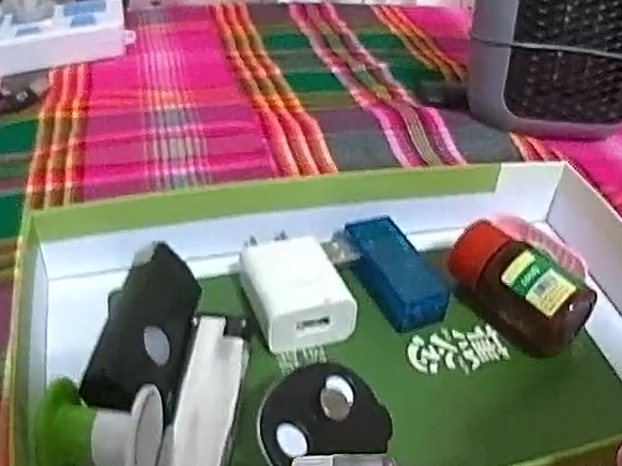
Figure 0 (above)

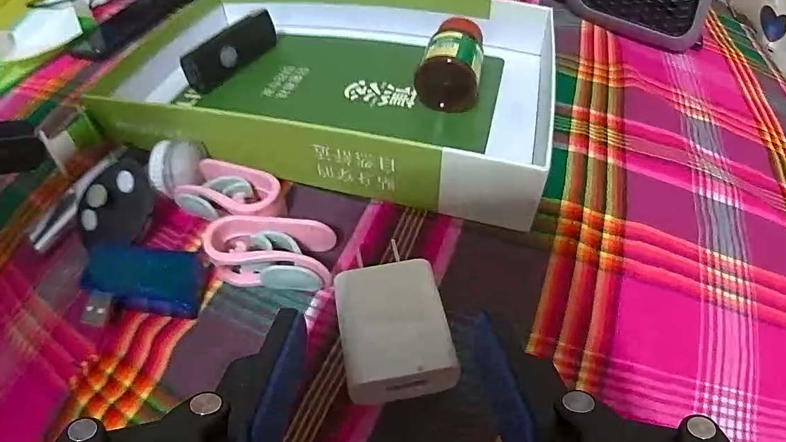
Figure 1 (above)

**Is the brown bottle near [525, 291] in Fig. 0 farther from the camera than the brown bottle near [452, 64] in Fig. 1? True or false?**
True

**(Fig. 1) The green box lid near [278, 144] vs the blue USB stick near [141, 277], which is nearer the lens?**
The blue USB stick

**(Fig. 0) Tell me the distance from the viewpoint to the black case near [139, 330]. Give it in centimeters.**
20.4 cm

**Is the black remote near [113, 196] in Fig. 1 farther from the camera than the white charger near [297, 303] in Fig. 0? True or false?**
False

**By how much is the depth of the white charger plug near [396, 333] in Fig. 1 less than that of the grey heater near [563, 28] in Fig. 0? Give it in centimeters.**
20.7 cm

